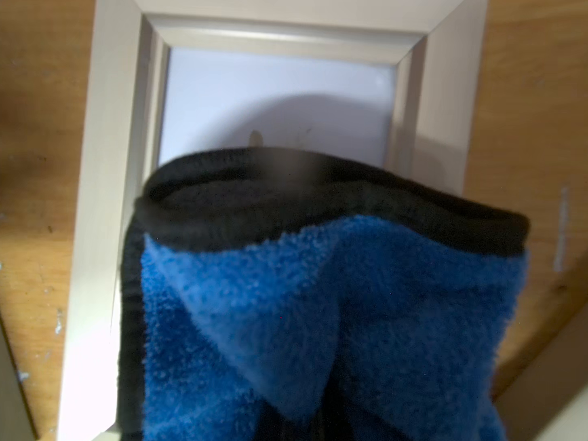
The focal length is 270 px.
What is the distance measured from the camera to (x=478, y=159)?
11.2 centimetres

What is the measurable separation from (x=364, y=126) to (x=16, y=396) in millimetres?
205

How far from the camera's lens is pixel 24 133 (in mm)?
128

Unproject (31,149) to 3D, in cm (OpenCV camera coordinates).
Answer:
(-12.7, -3.2, 12.7)

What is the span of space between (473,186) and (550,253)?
38 millimetres

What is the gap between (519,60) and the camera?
0.363 ft

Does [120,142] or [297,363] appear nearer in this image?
[297,363]

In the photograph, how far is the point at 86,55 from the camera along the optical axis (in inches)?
4.88

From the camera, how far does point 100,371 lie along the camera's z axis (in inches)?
4.75

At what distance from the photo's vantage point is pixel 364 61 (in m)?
0.111

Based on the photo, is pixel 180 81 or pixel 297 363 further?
pixel 180 81

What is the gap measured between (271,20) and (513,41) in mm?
96

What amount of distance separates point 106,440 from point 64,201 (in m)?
0.104

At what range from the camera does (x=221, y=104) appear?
11.6 centimetres

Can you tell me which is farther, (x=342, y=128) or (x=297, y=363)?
(x=342, y=128)

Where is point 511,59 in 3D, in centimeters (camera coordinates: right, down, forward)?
(8.6, -5.9, 11.1)

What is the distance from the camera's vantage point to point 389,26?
107mm

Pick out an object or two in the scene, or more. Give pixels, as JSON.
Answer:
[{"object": "blue cloth", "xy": [317, 308]}]
